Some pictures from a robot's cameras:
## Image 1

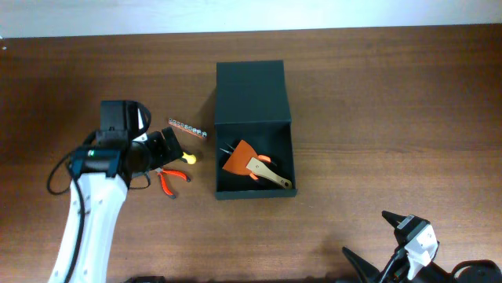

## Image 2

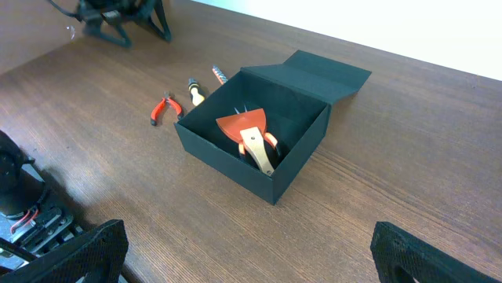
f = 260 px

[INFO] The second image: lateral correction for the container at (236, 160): Left.
